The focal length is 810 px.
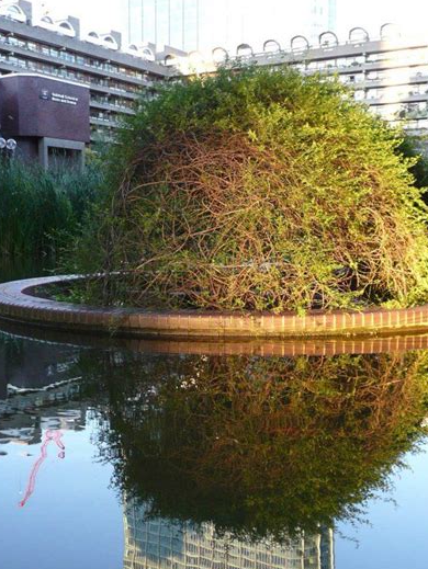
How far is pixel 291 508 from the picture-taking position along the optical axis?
2984 mm

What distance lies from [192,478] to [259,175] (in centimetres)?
407

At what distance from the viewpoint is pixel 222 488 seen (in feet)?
10.5

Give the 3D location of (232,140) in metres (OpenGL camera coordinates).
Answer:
(0.16, 1.24, -7.05)

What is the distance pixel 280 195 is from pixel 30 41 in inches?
2358

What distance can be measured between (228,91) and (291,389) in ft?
11.8

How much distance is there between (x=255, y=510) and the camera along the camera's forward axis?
117 inches

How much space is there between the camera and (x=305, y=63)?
8498 millimetres

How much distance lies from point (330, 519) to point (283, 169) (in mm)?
4458

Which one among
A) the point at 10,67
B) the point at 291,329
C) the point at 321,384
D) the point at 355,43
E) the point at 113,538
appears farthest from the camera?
the point at 355,43

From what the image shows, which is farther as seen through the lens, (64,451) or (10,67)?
(10,67)

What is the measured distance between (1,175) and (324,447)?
43.1 ft

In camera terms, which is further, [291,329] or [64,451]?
[291,329]

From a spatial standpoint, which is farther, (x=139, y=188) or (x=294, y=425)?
(x=139, y=188)

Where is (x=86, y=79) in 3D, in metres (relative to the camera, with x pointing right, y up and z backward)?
(-10.73, 17.23, -68.79)

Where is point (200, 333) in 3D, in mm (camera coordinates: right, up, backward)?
(-113, -408, -6715)

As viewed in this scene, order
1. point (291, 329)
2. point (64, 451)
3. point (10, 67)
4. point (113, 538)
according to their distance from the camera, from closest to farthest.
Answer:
point (113, 538) → point (64, 451) → point (291, 329) → point (10, 67)

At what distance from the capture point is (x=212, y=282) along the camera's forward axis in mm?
6972

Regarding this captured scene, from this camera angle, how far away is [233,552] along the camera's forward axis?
2.62m

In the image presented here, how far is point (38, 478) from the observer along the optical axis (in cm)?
338

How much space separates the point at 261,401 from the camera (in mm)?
4578

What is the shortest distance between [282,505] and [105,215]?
4.83m

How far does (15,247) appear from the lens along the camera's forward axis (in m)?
16.0
